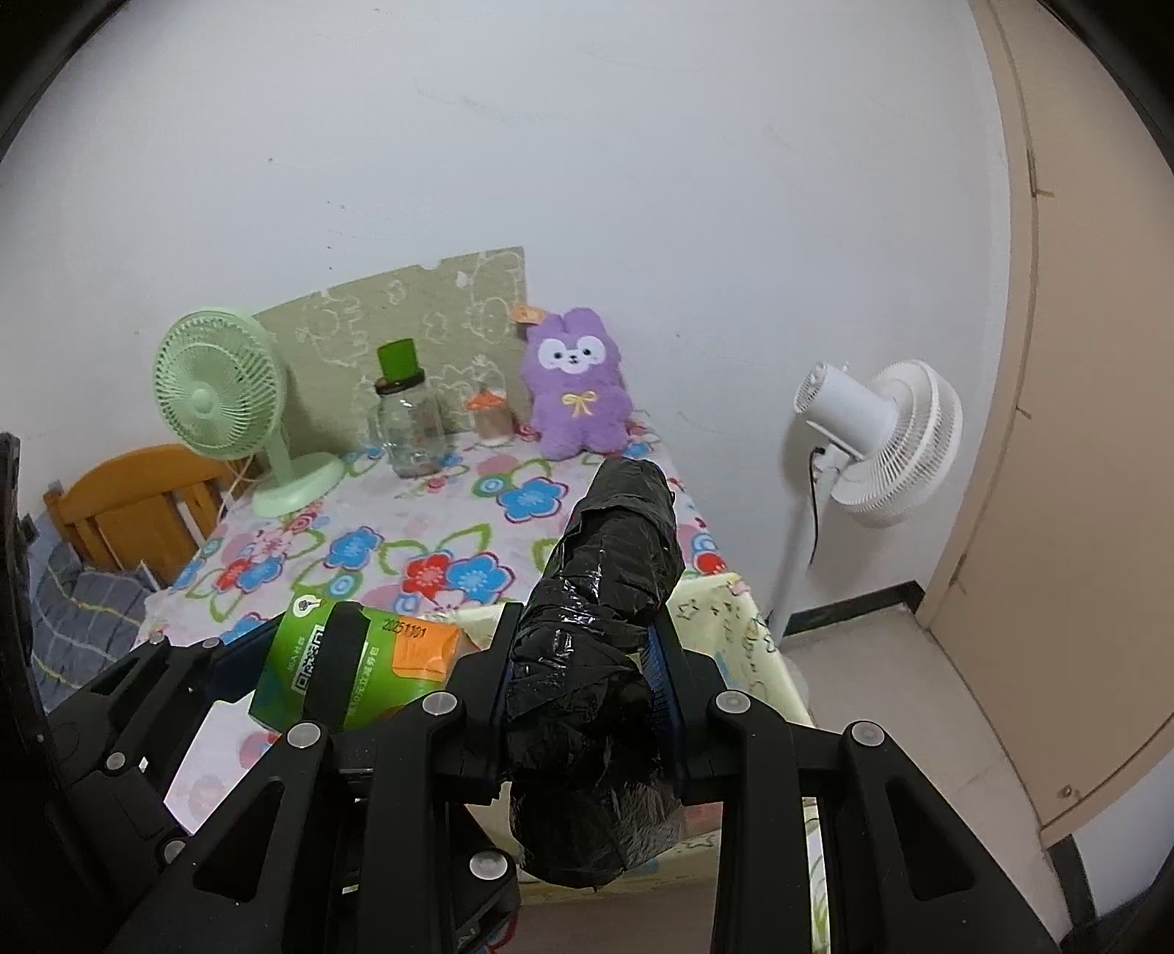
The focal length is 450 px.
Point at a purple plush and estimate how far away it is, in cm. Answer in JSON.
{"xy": [572, 359], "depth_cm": 58.2}
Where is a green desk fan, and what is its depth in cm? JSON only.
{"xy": [218, 379], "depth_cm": 40.0}
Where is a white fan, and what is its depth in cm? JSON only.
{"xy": [894, 428], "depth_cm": 55.5}
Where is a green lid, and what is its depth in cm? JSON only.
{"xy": [397, 356], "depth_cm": 52.0}
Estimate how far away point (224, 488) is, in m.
0.702
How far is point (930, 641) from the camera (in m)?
1.023
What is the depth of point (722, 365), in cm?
70.3
